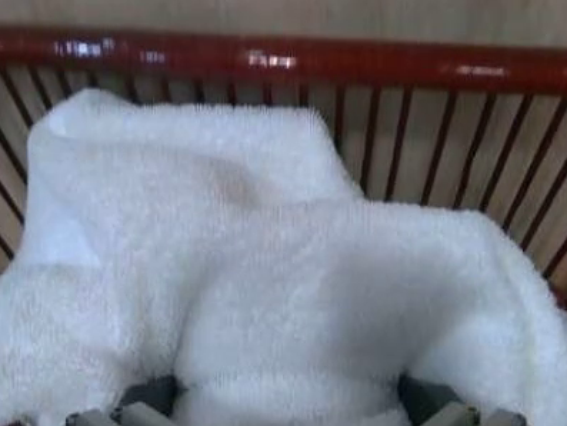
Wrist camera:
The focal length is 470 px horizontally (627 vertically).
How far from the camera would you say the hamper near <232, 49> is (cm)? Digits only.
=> 24.4
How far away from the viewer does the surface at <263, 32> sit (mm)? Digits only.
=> 259
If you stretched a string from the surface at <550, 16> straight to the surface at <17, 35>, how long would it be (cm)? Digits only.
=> 28.4
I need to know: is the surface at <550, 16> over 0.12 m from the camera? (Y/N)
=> Y
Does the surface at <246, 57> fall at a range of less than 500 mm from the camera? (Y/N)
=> Y
